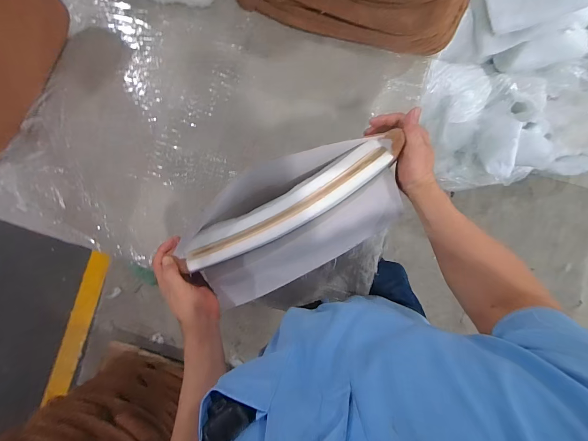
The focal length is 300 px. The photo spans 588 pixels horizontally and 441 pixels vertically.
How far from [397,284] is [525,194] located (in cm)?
104.8

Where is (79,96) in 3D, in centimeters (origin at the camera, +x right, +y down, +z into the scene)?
(-52.2, -30.2, 73.1)

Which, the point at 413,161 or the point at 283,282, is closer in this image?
the point at 413,161

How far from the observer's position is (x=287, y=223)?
51.0 centimetres

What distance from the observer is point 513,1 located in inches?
37.23

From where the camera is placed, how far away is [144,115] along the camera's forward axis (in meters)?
0.718

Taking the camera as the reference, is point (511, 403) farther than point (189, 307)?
No

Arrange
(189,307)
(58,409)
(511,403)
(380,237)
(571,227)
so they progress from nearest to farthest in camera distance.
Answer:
(511,403) → (189,307) → (380,237) → (58,409) → (571,227)

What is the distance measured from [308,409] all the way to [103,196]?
2.215 ft

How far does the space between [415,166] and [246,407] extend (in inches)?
15.49

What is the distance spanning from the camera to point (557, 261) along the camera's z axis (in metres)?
1.303

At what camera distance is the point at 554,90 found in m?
0.975

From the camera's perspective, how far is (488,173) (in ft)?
3.430

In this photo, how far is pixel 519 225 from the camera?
134.3cm

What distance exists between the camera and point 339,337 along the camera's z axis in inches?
14.17

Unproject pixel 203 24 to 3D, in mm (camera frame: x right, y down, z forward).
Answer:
(-215, -467, 714)

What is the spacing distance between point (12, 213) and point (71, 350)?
3.448 ft

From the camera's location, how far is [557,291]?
132.0 cm

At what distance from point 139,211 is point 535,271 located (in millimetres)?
1596

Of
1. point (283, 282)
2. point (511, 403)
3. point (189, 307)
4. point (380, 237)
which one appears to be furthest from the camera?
point (380, 237)

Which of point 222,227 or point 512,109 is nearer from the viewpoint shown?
point 222,227

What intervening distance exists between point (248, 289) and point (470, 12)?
110.4 cm

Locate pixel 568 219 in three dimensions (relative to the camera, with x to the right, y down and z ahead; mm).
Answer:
(1211, -3, 1326)
